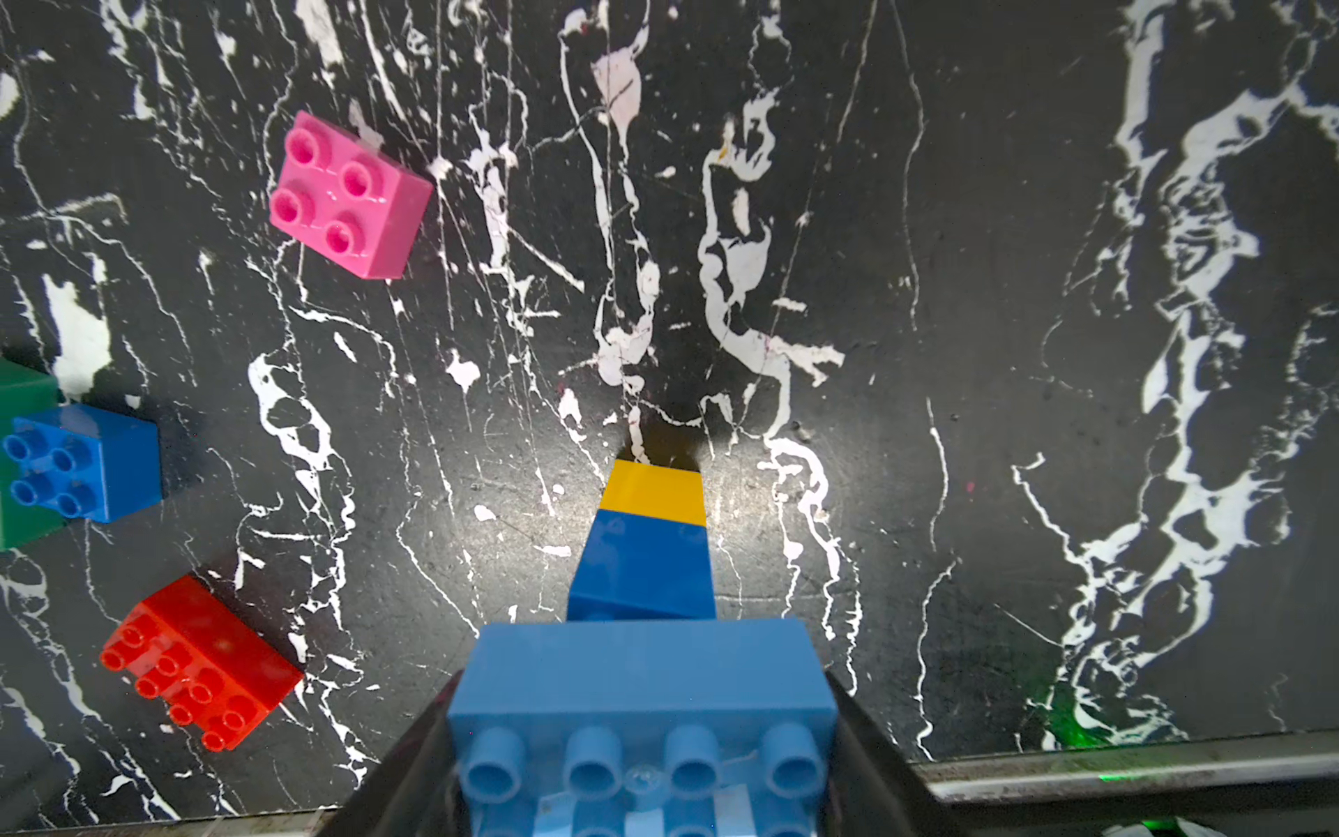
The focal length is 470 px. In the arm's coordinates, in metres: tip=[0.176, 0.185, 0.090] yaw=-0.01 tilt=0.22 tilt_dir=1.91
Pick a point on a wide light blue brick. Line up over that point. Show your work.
Wide light blue brick: pixel (641, 675)
Where the gripper would land: (653, 691)
Gap right in the image ≈ -0.001 m
Gap up in the image ≈ 0.018 m
Image right, in the arm's axes = (cos(yaw), sin(yaw)) = (cos(-0.01), sin(-0.01)) = (1.000, -0.010)
Image up, in the arm's axes = (-sin(yaw), cos(yaw)) = (0.010, 1.000)
Move = gap right × image right + gap up × image up = -0.001 × (1.000, -0.010) + 0.018 × (0.010, 1.000) = (-0.001, 0.018) m
Target = tip + move = (0.176, 0.185) + (-0.001, 0.018) = (0.175, 0.203) m
Length of the move = √((-0.001)² + 0.018²) = 0.018 m
Lined up before the move (within 0.02 m)? 0.018 < 0.02, so yes
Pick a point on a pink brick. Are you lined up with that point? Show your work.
Pink brick: pixel (349, 194)
Where the gripper would land: (653, 691)
Gap right in the image ≈ -0.092 m
Gap up in the image ≈ 0.098 m
Image right, in the arm's axes = (cos(yaw), sin(yaw)) = (cos(-0.01), sin(-0.01)) = (1.000, -0.010)
Image up, in the arm's axes = (-sin(yaw), cos(yaw)) = (0.010, 1.000)
Move = gap right × image right + gap up × image up = -0.092 × (1.000, -0.010) + 0.098 × (0.010, 1.000) = (-0.091, 0.099) m
Target = tip + move = (0.176, 0.185) + (-0.091, 0.099) = (0.085, 0.284) m
Length of the move = √((-0.091)² + 0.099²) = 0.134 m
Lined up (within 0.02 m)? 0.134 ≥ 0.02, so no
